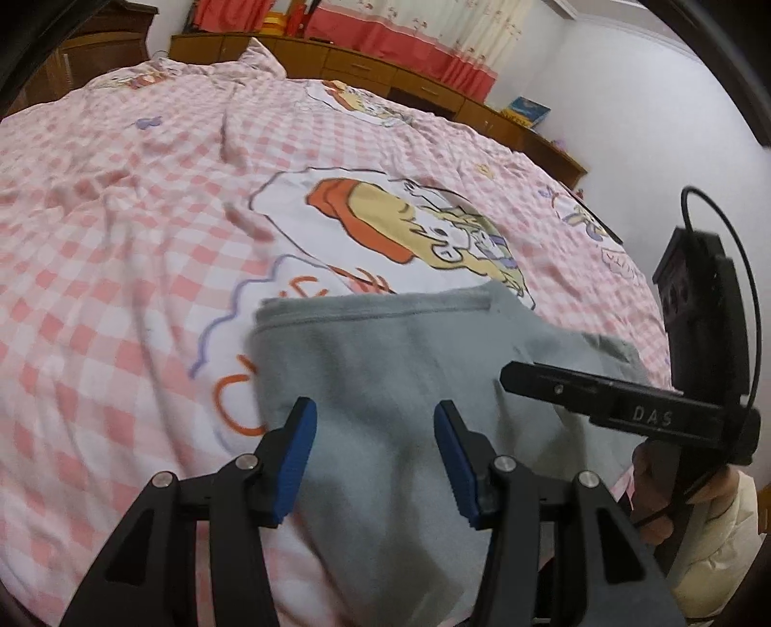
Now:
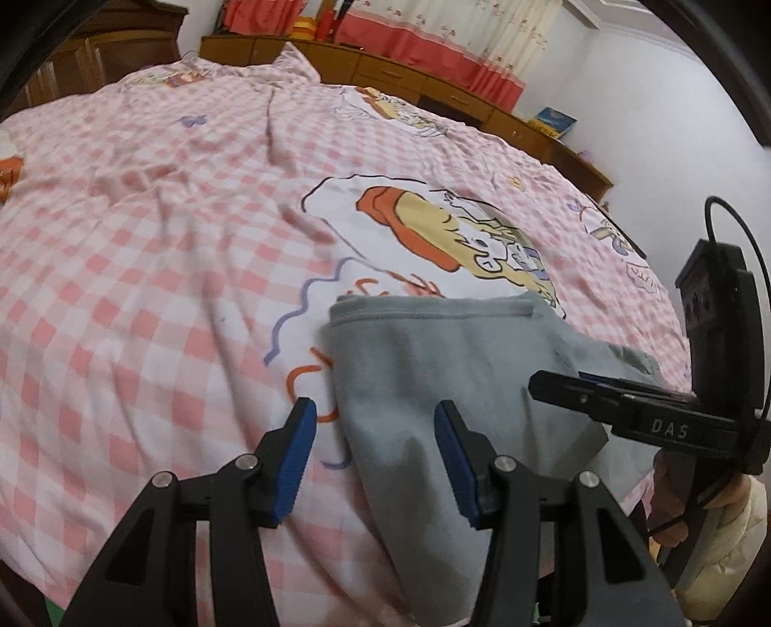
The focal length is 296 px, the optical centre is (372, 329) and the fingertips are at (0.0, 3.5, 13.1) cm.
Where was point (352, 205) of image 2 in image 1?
[301, 199]
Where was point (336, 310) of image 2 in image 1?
[260, 315]
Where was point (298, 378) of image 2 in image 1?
[224, 389]
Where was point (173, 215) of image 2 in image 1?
[116, 223]
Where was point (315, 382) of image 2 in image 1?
[243, 393]
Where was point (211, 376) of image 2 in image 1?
[139, 390]
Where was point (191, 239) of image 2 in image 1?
[129, 246]
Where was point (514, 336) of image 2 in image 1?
[471, 331]
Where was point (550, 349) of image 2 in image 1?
[513, 343]
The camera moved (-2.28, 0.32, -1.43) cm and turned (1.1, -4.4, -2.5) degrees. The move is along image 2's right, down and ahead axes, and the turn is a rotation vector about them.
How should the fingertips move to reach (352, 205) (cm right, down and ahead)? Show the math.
In image 1: (301, 199)
Lens distortion: too large to triangulate
Depth by eye ≈ 29.0 cm
Right of the camera ≈ -2.2 cm
Down from the camera ≈ -13.0 cm
From the fingertips = (right, down, depth) - fingertips = (-2.2, -13.0, 29.0) - (0.0, 3.5, 13.1) = (-2.2, -16.5, 15.9) cm
Would closing now pinch that exact spot? no
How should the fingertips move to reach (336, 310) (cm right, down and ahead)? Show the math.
In image 1: (260, 315)
Lens distortion: too large to triangulate
Depth by eye ≈ 15.2 cm
Right of the camera = (x - centre x) × depth / focal length = (336 - 372) × 15.2 / 296 = -1.8 cm
Down from the camera = (y - centre y) × depth / focal length = (310 - 329) × 15.2 / 296 = -1.0 cm
From the fingertips = (right, down, depth) - fingertips = (-1.8, -1.0, 15.2) - (0.0, 3.5, 13.1) = (-1.8, -4.5, 2.1) cm
Would closing now pinch that exact spot? no
